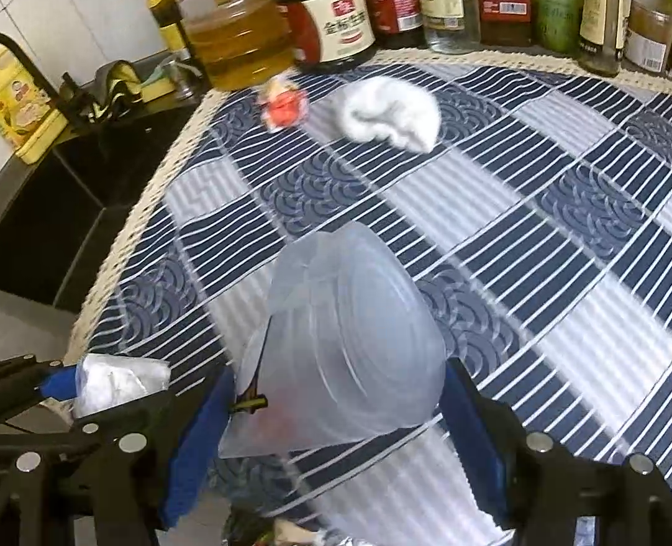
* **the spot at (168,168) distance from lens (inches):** 14.0
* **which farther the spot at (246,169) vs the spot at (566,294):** spot at (246,169)
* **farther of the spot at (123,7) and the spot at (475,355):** spot at (123,7)
